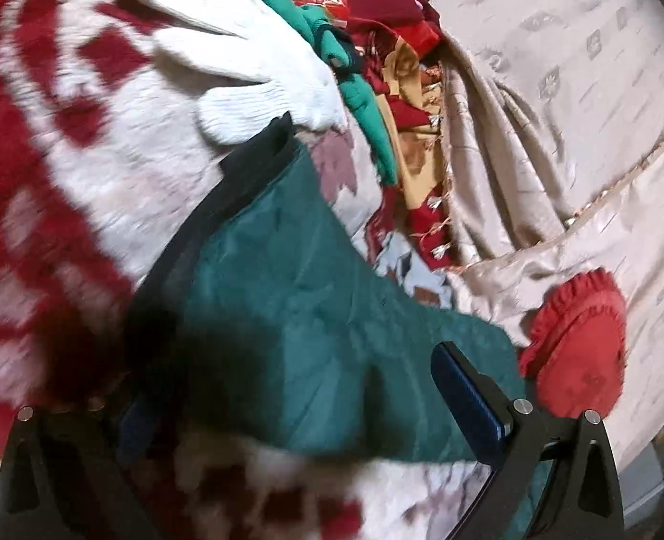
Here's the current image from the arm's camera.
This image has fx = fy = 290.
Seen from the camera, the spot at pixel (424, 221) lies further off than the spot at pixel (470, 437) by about thirty-eight centimetres.
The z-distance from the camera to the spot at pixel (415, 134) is forty-eight centimetres.
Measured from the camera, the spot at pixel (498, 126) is forty-four centimetres away.
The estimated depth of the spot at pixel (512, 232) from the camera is forty-nine centimetres.
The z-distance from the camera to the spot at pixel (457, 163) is forty-eight centimetres.
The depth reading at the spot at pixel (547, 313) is forty-four centimetres.
